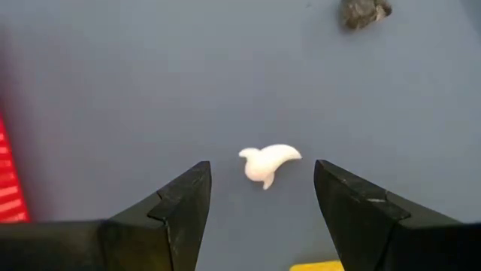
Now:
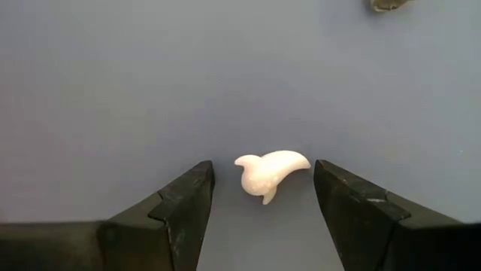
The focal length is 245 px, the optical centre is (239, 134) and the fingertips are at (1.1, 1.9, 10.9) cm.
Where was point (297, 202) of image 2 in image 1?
[292, 187]
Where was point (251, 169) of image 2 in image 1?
[253, 160]
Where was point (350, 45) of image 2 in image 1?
[329, 57]
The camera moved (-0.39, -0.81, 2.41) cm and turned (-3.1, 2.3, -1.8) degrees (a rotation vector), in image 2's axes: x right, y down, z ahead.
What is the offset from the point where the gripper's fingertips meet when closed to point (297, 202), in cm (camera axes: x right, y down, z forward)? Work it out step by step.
Same point in image 1: (292, 187)
Lens distortion: small
Corrected for the turn = (292, 187) rotated by (3.1, -2.3, 1.8) degrees = (280, 174)
Shift in y = 174 - 202 = -28 px
Pixels from centre = 174 - 134 = 40 px
Depth = (focal length · move down - pixels from centre · move ahead) / shift = (245 · (-0.81) - 40 · 2.41) / (-28) = (-198.45 - 96.4) / (-28) = -294.85 / (-28) = 10.5 cm
Right of the camera = (x - centre x) · depth / focal length = (297 - 239) · 10.5 / 245 = 2.5 cm
Down from the camera = (y - centre y) · depth / focal length = (202 - 134) · 10.5 / 245 = 2.9 cm
From the fingertips = (right, down, depth) - fingertips = (2.5, 2.9, 10.5) - (1.1, 1.9, 10.9) = (1.4, 1.0, -0.4) cm
Between the fingers? yes
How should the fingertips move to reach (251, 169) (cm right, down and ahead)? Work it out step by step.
Same point in image 1: (253, 160)
Lens distortion: small
Corrected for the turn = (253, 160) rotated by (3.1, -2.3, 1.8) degrees = (242, 147)
Shift in y = 147 - 169 = -22 px
Pixels from centre = 147 - 134 = 13 px
Depth = (focal length · move down - pixels from centre · move ahead) / shift = (245 · (-0.81) - 13 · 2.41) / (-22) = (-198.45 - 31.33) / (-22) = -229.78 / (-22) = 10.4 cm
Right of the camera = (x - centre x) · depth / focal length = (251 - 239) · 10.4 / 245 = 0.5 cm
Down from the camera = (y - centre y) · depth / focal length = (169 - 134) · 10.4 / 245 = 1.5 cm
From the fingertips = (right, down, depth) - fingertips = (0.5, 1.5, 10.4) - (1.1, 1.9, 10.9) = (-0.6, -0.4, -0.5) cm
Between the fingers? yes
